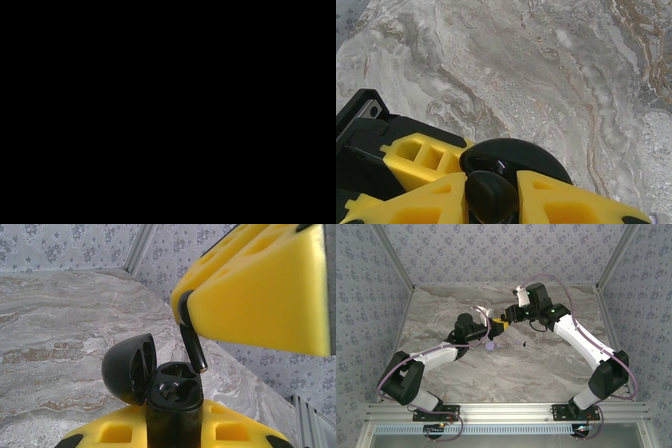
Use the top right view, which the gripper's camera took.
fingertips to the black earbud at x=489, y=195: 0.9 cm
